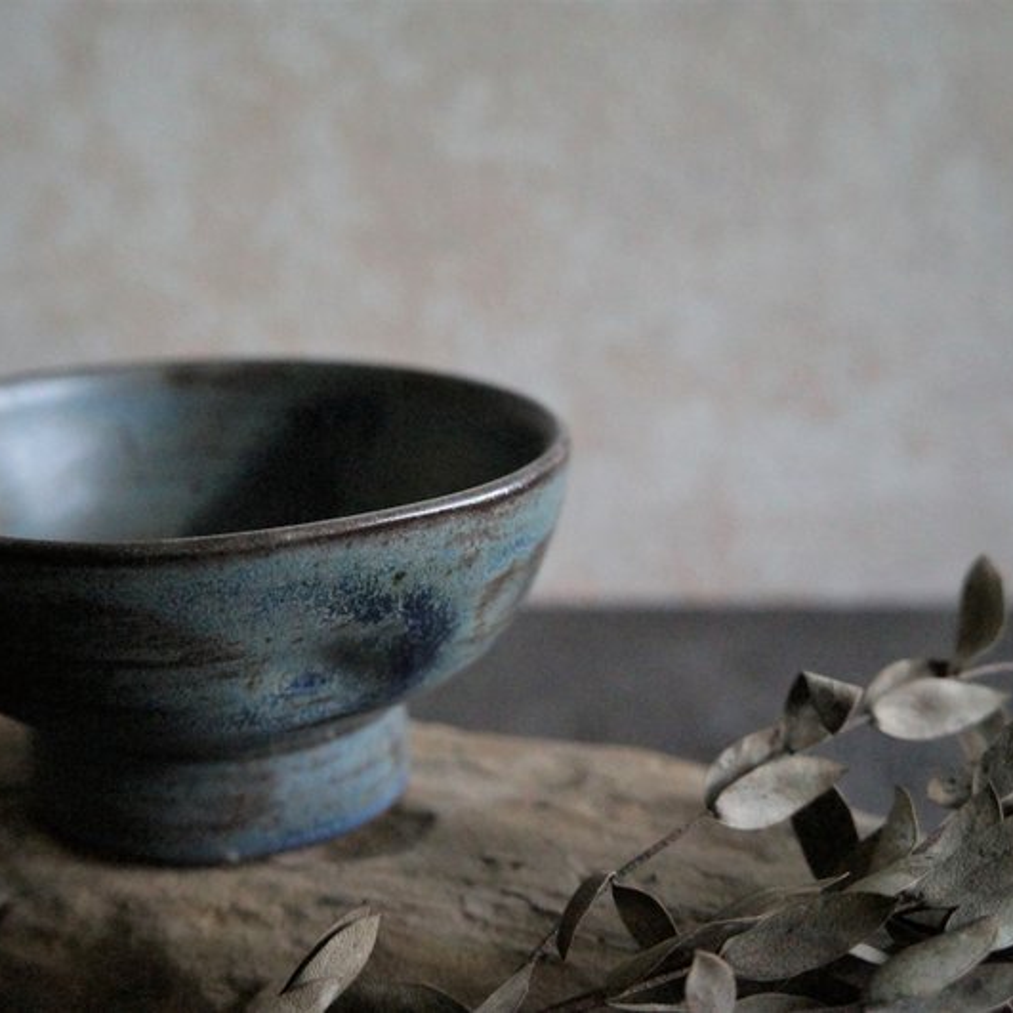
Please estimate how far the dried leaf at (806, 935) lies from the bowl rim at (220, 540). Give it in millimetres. Roughly 111 mm in a straight line.
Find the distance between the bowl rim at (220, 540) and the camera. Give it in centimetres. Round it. Depth: 38 cm.
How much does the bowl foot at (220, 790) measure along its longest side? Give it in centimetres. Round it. Looks like 7 cm.
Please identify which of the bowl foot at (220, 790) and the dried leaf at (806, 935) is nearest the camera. That's the dried leaf.
